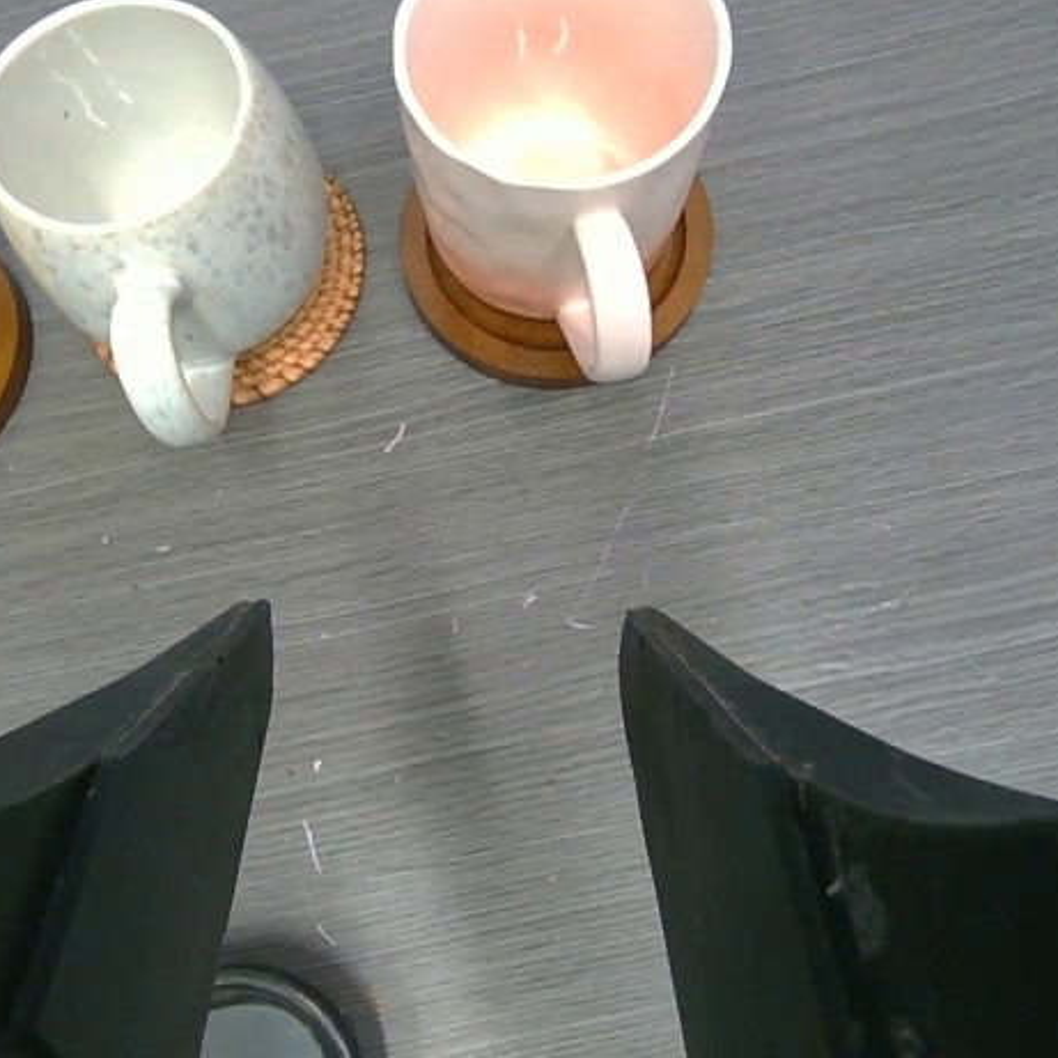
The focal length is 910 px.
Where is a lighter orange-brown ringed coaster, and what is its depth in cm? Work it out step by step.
Pixel: (297, 347)
Edge pixels: (265, 399), (357, 209)
Apparent size = sqrt((357 - 265)**2 + (399 - 209)**2) = 211 px
Physical size ~ 7.9 cm
Distance from the camera = focal length * physical size / apparent size = 910 * 7.9 / 211 = 34.1 cm
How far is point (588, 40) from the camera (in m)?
0.26
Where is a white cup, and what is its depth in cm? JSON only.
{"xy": [150, 168], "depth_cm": 29.1}
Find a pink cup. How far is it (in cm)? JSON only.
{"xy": [563, 81], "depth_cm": 26.6}
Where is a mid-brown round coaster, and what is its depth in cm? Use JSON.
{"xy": [510, 347], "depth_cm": 30.4}
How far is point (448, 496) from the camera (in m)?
0.31
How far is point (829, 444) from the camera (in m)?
0.30
